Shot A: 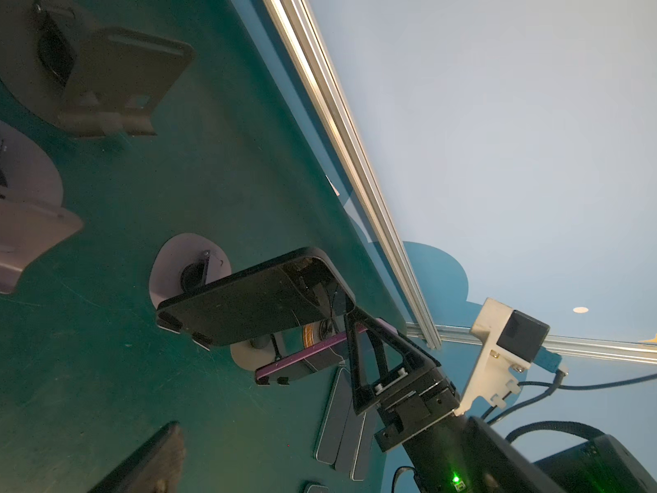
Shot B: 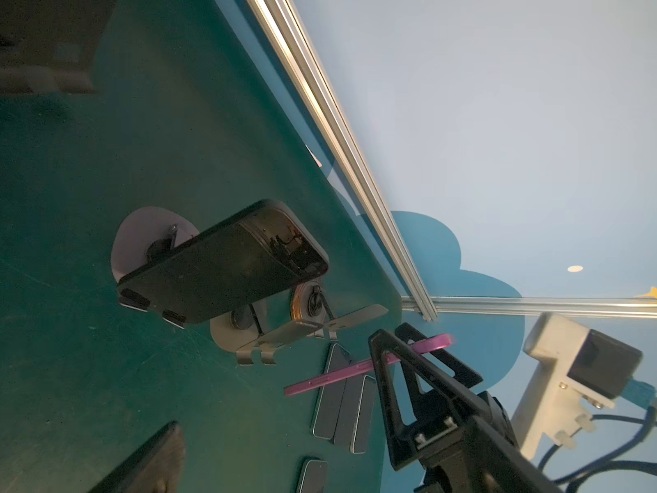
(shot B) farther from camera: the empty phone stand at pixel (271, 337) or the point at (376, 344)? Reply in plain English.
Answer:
The empty phone stand at pixel (271, 337) is deeper.
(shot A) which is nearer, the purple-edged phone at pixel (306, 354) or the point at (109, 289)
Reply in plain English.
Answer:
The point at (109, 289) is closest.
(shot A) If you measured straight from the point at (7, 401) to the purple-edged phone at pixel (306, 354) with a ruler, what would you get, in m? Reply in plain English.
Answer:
It's about 0.202 metres.
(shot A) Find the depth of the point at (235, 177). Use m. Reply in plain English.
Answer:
Estimated at 0.321 metres.
